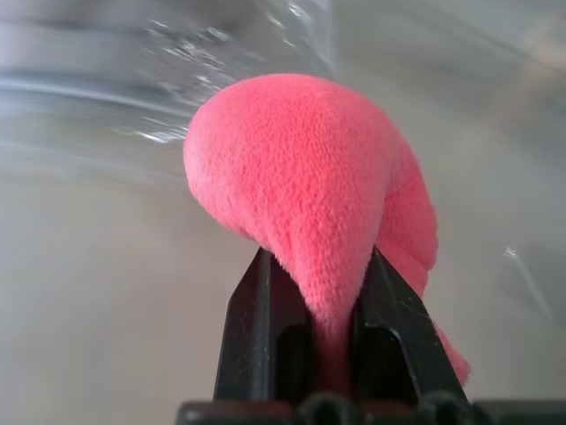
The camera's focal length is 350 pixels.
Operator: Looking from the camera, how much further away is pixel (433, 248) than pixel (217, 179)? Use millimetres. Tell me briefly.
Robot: 40 mm behind.
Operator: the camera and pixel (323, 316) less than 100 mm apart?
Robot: Yes.
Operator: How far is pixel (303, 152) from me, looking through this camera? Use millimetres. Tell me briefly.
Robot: Roughly 67 mm.
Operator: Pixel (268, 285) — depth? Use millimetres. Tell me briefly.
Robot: That's 62 mm.
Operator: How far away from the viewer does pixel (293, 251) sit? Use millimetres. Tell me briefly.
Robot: Depth: 64 mm.
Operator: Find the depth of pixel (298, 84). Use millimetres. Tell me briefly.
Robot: Close to 81 mm.
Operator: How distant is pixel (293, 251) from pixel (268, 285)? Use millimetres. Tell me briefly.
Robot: I'd say 7 mm.
